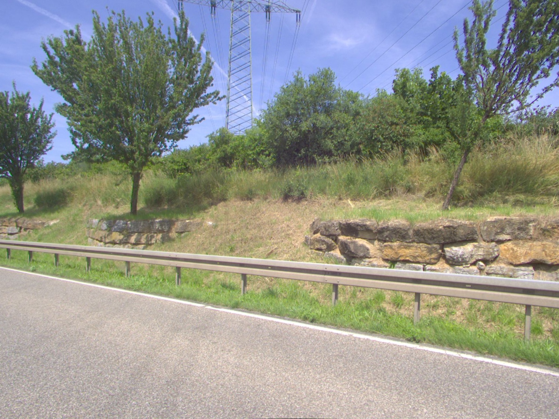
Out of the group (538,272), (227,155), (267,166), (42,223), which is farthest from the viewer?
(42,223)

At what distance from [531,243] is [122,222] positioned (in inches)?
500

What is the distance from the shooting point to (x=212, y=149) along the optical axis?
59.2 feet

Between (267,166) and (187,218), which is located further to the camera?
(267,166)

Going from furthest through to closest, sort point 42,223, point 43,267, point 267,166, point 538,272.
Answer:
point 42,223, point 267,166, point 43,267, point 538,272

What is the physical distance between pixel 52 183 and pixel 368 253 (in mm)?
24241

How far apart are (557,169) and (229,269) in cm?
821

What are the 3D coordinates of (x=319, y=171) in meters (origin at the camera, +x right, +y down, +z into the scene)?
(1.48, -1.32, 12.42)

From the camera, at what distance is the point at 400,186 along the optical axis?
1015 cm

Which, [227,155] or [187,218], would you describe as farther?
[227,155]

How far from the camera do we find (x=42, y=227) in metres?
19.1

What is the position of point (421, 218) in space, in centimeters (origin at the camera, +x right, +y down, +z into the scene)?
(296, 17, 701)

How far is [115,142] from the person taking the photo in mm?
11468

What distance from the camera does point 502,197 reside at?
8086 mm

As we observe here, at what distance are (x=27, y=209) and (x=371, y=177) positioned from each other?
22.4m

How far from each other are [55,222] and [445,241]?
64.2 feet

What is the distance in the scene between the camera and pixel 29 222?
1925 centimetres

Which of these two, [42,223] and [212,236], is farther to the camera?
[42,223]

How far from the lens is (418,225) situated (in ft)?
22.3

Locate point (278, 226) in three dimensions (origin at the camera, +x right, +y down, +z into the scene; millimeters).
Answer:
(-15, 505, 10700)

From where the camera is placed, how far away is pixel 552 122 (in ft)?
32.8

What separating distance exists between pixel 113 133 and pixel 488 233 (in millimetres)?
11304

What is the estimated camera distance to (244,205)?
12.9 metres
